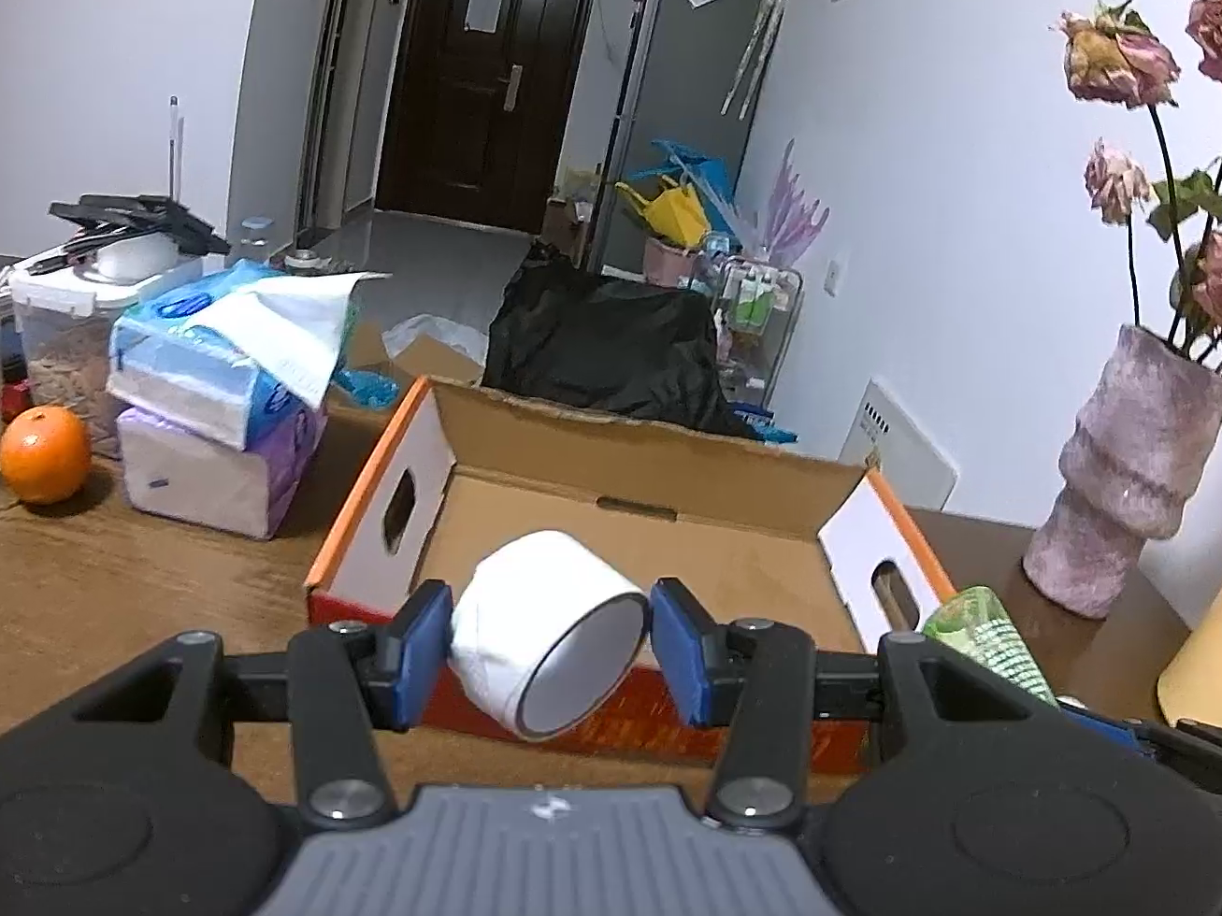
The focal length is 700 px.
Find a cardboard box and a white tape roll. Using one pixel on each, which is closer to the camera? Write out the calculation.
Cardboard box: pixel (762, 532), depth ~ 49.7 cm
White tape roll: pixel (549, 628), depth ~ 13.1 cm
Comparison: 13.1 < 49.7
Answer: white tape roll
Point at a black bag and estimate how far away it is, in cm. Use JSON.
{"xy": [575, 337], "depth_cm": 148.7}
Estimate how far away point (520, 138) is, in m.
4.311
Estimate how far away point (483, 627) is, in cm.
13.5
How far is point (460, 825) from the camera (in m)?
0.056
